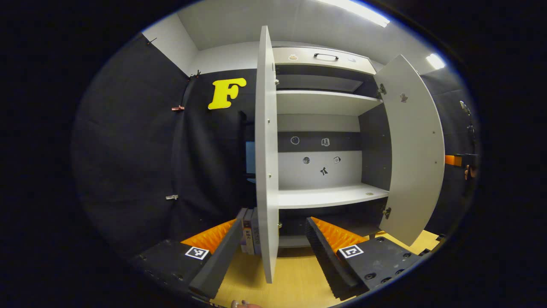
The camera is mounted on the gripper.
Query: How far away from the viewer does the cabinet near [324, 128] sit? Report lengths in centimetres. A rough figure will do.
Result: About 70 centimetres
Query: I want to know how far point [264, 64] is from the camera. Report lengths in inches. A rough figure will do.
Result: About 8 inches
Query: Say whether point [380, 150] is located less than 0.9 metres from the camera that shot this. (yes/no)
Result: Yes
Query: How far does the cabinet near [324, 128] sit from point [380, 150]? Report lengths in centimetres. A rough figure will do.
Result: About 33 centimetres
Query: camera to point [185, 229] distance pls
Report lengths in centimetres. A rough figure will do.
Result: About 76 centimetres
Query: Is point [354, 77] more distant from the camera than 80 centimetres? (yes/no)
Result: No
